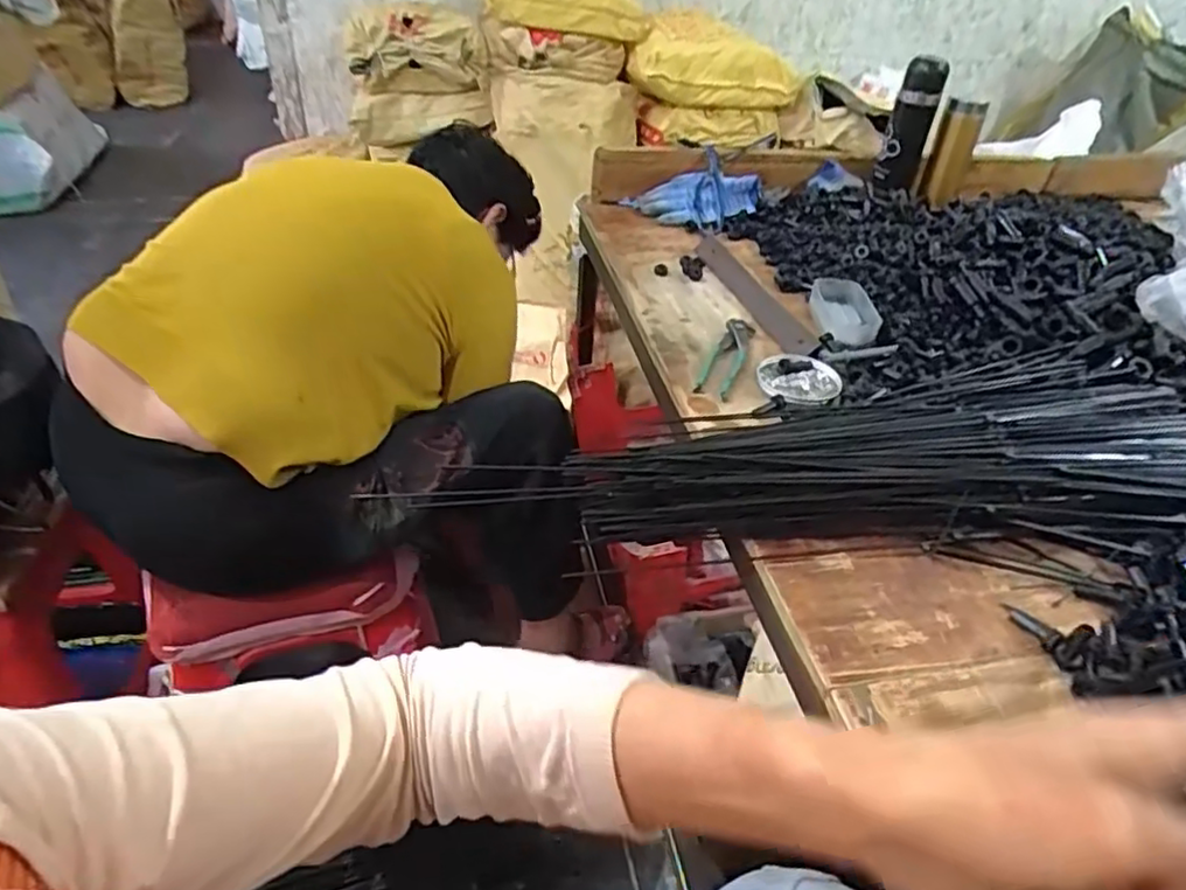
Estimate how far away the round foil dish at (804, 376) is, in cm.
83.0
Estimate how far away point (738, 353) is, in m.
0.849
